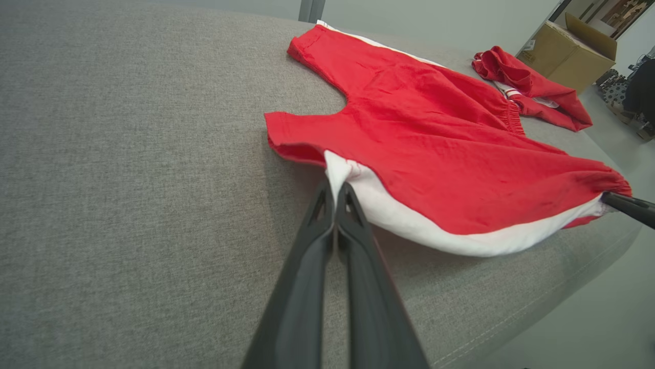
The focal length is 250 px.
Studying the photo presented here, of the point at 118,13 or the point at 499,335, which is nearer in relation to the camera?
the point at 499,335

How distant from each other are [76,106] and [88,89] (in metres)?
0.019

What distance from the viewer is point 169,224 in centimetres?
14.0

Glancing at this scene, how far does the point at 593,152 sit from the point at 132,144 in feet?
1.968

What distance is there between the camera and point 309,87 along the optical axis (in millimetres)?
247

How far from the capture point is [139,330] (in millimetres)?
113

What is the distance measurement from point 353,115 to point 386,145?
0.142ft

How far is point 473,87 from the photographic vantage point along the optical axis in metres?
0.313

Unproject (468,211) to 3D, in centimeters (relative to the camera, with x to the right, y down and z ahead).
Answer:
(11.2, 2.7, 19.7)

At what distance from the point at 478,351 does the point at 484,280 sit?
0.050 meters

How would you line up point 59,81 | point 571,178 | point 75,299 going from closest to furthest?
1. point 75,299
2. point 59,81
3. point 571,178

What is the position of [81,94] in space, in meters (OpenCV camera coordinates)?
(-0.175, -0.059, 0.169)

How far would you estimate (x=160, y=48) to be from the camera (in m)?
0.222

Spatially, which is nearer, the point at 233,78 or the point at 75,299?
the point at 75,299

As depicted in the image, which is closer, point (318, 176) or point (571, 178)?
point (318, 176)

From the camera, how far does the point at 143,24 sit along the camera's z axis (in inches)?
9.42

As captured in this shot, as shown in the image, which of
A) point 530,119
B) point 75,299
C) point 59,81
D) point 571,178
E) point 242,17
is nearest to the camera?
point 75,299

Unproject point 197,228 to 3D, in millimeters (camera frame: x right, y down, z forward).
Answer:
(-75, 30, 144)

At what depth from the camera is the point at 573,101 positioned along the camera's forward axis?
386 mm

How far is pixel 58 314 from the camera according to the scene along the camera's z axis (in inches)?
4.14

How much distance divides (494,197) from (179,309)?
0.238 m

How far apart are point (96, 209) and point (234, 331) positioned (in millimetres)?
100

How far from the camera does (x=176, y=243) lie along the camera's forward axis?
0.136 m
